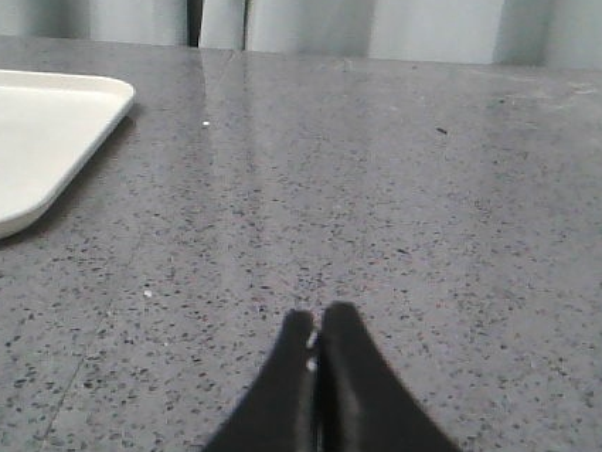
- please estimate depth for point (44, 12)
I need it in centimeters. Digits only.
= 65.2
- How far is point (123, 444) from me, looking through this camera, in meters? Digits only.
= 0.220
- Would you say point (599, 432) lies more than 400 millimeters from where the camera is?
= No
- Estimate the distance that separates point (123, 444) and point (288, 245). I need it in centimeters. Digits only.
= 13.1
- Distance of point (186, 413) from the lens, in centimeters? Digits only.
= 23.3
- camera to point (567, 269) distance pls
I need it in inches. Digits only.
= 12.7
